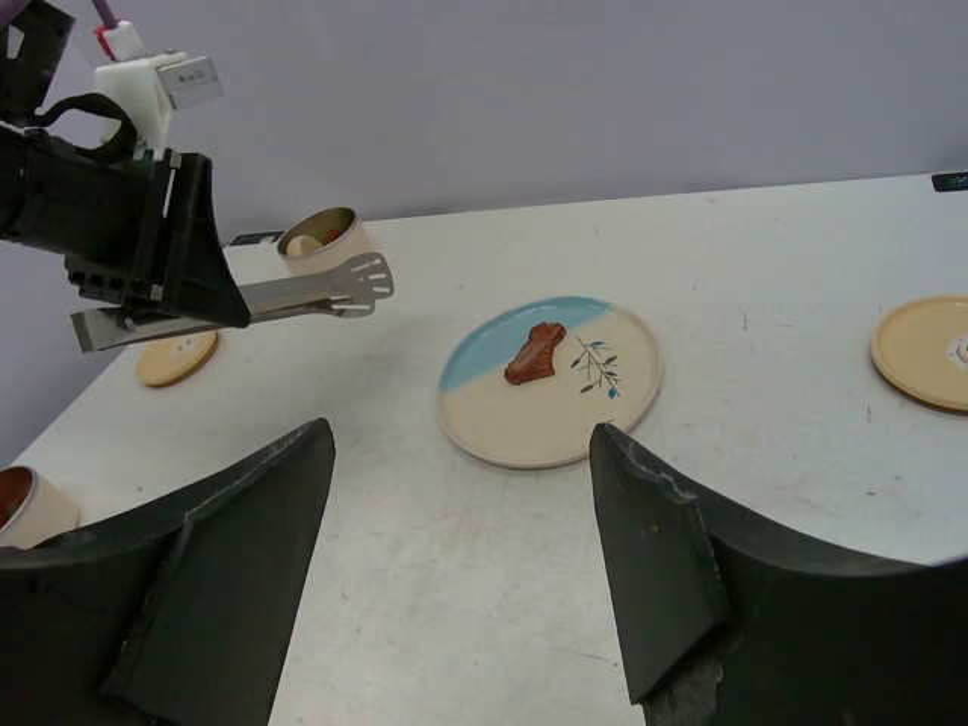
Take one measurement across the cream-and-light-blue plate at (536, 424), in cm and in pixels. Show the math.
Real size: about 20.8 cm
Edges: (440, 419), (658, 347)
Size in the image = sqrt((658 - 440)^2 + (419 - 347)^2) = 230 px
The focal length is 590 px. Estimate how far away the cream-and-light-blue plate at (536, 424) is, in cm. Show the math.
Depth = focal length * real size / size in the image = 590 * 20.8 / 230 = 53.4 cm
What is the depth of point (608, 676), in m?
0.357
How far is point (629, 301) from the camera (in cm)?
60.0
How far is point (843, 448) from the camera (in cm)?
42.0
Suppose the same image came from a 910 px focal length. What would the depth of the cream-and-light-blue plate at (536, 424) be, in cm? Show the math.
Depth = focal length * real size / size in the image = 910 * 20.8 / 230 = 82.3 cm
